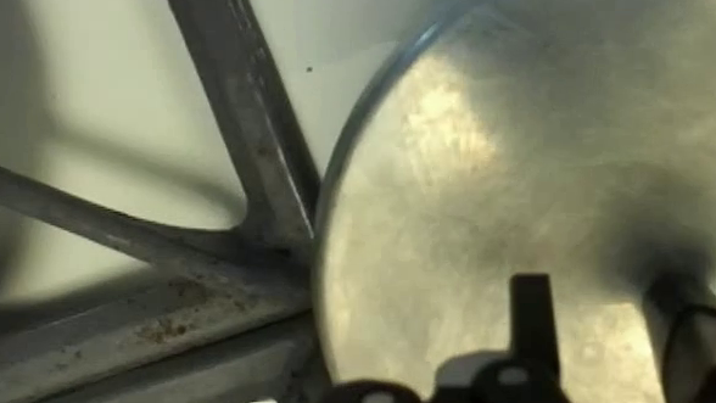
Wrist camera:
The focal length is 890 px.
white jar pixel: No white jar visible
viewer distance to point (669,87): 170 mm
